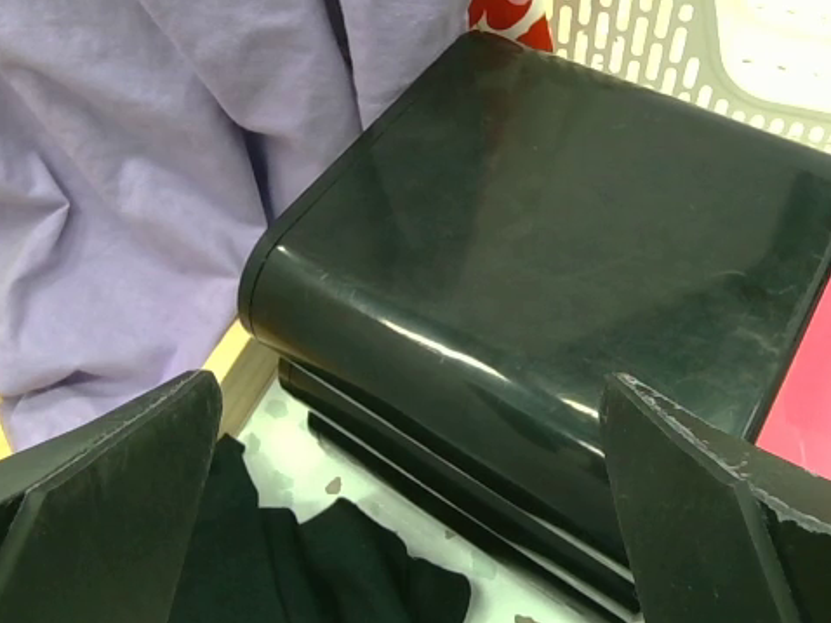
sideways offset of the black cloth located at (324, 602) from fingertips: left 4.6 cm
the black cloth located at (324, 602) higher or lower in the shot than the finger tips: lower
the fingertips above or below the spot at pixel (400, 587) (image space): above
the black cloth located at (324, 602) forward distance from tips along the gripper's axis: 1.2 cm
